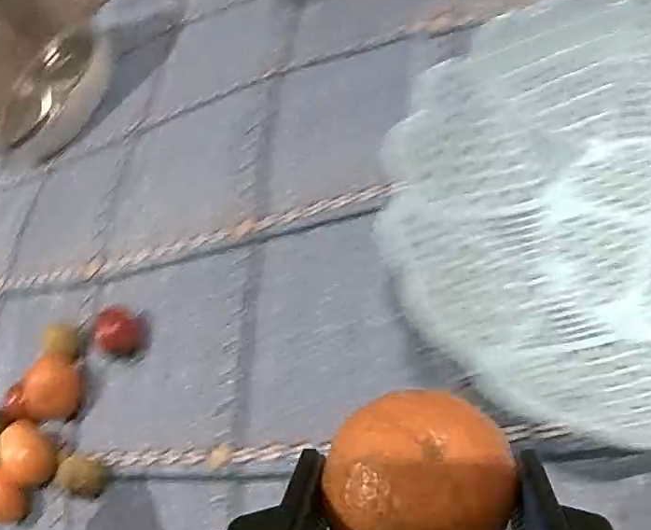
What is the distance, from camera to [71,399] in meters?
0.318

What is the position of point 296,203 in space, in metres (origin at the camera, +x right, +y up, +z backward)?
(-0.017, 0.034, -0.321)

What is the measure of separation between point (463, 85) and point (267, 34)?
0.229 meters

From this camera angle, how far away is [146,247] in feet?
1.197

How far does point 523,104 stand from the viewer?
0.847ft

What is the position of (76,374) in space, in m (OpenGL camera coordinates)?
(-0.155, -0.063, -0.326)

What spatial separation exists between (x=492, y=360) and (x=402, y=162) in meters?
0.092

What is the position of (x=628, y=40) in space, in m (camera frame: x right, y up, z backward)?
(0.143, 0.115, -0.239)

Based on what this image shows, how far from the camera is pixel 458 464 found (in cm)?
9.8

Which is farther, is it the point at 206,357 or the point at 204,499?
the point at 206,357

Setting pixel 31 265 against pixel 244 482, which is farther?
pixel 31 265

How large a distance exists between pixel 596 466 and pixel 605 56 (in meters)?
0.194

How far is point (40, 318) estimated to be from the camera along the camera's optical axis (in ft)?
1.271

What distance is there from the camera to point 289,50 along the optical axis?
399 mm

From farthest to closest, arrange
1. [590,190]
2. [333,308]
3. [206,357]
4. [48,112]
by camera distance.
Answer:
[48,112]
[206,357]
[333,308]
[590,190]

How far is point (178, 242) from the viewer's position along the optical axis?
35.3cm

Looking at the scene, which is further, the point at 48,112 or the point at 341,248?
the point at 48,112

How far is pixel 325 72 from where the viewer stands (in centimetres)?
36.6

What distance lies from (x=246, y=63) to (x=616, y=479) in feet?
1.208

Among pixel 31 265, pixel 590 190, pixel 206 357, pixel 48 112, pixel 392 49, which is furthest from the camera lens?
pixel 48 112

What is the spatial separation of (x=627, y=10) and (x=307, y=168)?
0.638 feet

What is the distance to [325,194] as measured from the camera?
12.39 inches

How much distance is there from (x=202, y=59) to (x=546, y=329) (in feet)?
1.179
